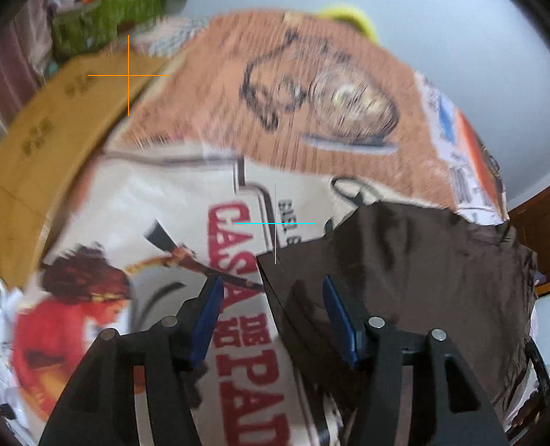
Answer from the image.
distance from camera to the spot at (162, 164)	19cm
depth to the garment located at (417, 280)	15cm
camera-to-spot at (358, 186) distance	21cm
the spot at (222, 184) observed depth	21cm
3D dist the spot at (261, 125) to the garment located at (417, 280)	22cm
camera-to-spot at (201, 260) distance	17cm
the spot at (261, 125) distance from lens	23cm
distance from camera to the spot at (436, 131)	28cm
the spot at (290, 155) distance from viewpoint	24cm
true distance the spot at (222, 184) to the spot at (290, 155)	8cm
